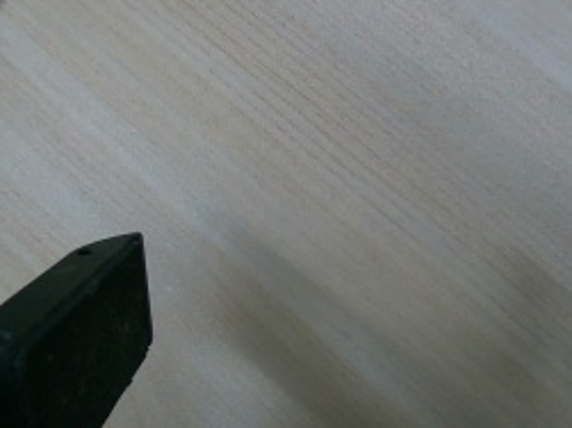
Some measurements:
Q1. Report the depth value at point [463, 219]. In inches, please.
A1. 4.4 in, roughly.

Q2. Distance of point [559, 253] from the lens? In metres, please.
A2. About 0.108 m.

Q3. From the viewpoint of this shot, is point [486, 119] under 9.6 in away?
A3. Yes

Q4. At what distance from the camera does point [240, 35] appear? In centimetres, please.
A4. Maybe 12.4 cm.

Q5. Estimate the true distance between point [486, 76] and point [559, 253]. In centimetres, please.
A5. approx 4.5 cm

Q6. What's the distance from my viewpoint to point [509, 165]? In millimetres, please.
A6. Approximately 111 mm.

